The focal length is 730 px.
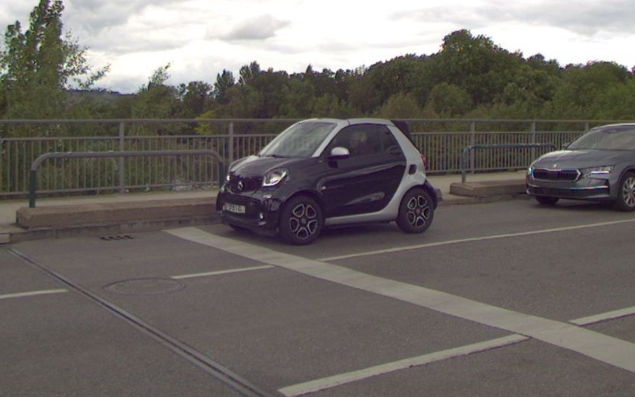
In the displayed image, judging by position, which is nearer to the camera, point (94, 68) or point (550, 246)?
point (550, 246)

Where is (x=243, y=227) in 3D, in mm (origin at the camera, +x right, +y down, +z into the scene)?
(-1022, 372, 10036)

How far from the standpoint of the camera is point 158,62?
18.6 metres

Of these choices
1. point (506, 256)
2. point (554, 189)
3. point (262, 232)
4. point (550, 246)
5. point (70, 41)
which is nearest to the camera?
point (506, 256)

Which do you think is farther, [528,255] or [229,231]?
[229,231]

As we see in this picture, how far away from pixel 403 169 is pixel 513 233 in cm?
159

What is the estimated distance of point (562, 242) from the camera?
29.7ft

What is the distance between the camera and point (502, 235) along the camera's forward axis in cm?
943

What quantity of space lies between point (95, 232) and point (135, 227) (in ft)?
1.79

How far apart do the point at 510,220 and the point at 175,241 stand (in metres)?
4.96

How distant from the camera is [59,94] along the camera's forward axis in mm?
16894

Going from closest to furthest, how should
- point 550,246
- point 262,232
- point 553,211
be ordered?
point 550,246, point 262,232, point 553,211

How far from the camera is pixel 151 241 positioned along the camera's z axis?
8878 mm

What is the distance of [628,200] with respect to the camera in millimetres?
12856

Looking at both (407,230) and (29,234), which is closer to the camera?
(29,234)

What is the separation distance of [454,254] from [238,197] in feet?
9.01

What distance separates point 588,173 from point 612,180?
0.42 metres

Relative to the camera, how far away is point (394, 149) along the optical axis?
32.5 feet

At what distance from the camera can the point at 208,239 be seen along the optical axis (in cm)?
898

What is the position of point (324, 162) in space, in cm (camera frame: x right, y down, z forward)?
(8, -45, 926)

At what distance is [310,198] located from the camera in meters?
9.23

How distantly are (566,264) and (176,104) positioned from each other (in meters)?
13.7

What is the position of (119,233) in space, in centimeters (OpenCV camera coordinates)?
(-262, 45, 953)
